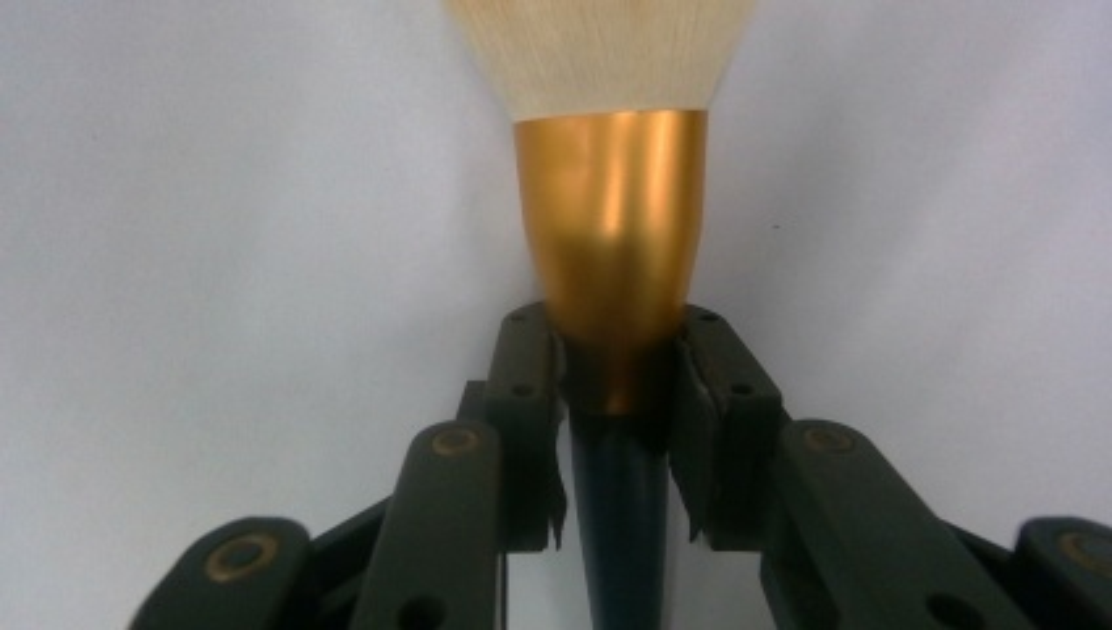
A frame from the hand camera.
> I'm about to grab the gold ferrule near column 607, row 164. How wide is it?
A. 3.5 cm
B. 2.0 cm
B.
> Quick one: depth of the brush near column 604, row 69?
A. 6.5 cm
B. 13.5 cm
A.
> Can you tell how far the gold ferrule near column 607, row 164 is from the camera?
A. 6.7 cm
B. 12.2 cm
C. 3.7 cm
A.
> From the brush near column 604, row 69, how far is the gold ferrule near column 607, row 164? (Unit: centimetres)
1.1 cm
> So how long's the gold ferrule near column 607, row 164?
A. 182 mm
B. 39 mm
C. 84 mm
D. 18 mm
B.
